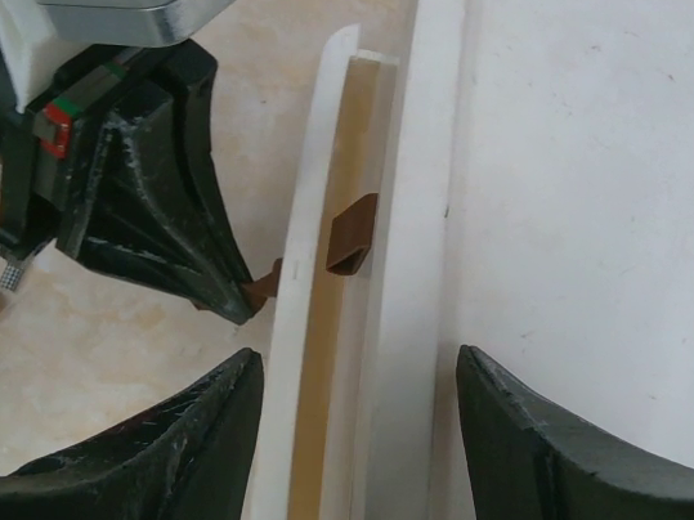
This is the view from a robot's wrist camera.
The camera is separated from the spot at pixel [276, 84] by 44.3 cm.
Seen from the camera, of the spot at pixel [188, 362] and the spot at pixel [537, 455] the further one is the spot at pixel [188, 362].
The distance from the camera to the spot at pixel [169, 492] comes out to 7.8 cm.
The camera is separated from the spot at pixel [138, 479] by 6.8 cm.
Between the spot at pixel [612, 326] and the spot at pixel [34, 482], the one that comes first in depth is the spot at pixel [34, 482].
The real-world distance between the spot at pixel [276, 84] and the spot at pixel [612, 326] is approximately 35.1 cm.
Measured in 3D, the distance from the spot at pixel [34, 482] to the spot at pixel [188, 362] is 31.4 cm.
Measured point to point, the spot at pixel [138, 479] and the spot at pixel [169, 492] are 1.1 cm apart.
